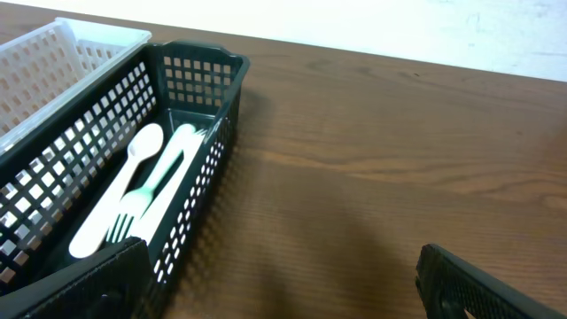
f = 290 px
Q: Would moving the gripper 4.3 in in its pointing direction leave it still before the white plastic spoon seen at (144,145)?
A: yes
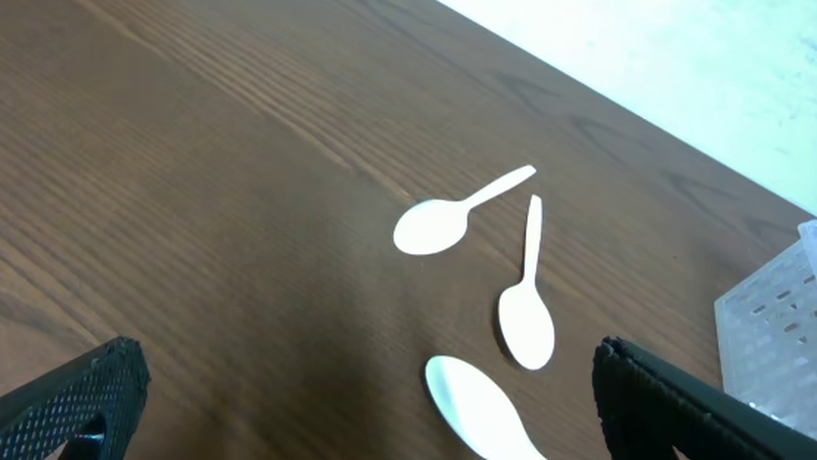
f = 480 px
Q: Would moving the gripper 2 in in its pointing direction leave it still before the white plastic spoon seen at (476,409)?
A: yes
